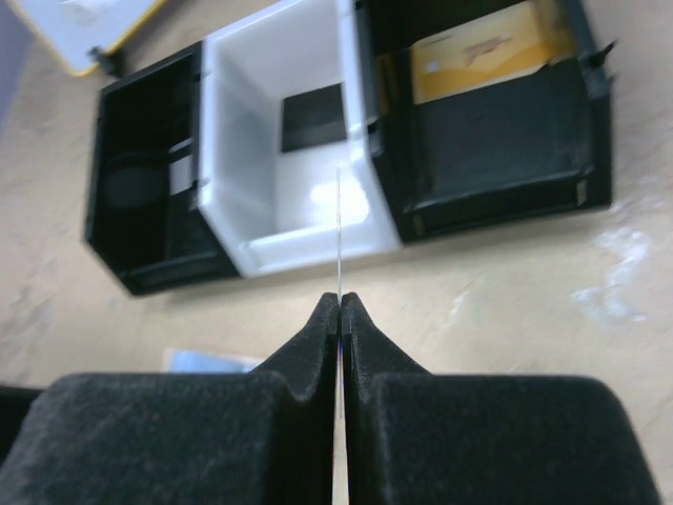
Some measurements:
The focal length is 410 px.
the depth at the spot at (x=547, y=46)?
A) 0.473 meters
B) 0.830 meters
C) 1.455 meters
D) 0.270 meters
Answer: D)
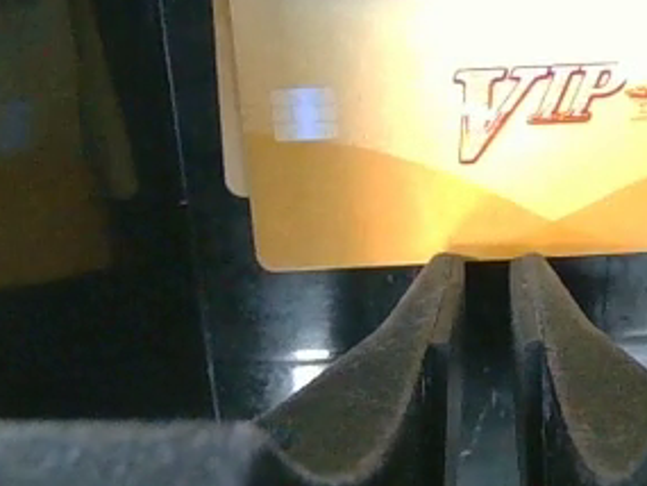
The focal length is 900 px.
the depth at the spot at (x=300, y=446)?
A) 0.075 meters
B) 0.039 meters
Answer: A)
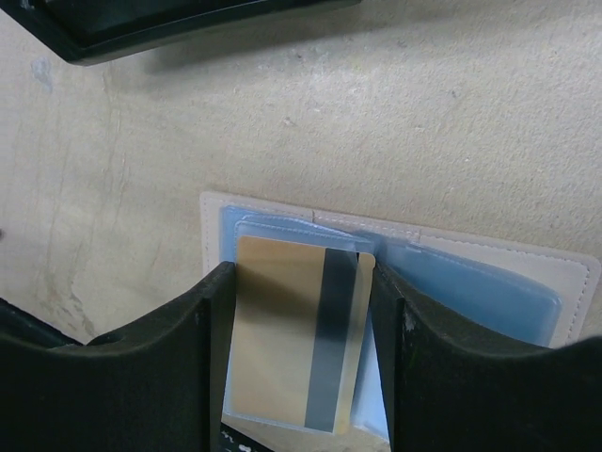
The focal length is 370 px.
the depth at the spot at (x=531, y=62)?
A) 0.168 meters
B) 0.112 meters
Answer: B)
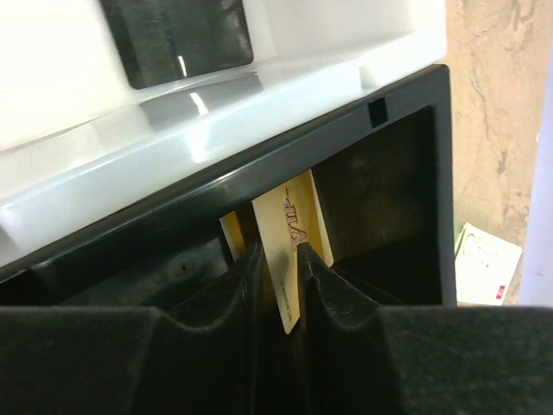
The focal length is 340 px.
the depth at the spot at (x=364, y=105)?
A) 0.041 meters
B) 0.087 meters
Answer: B)
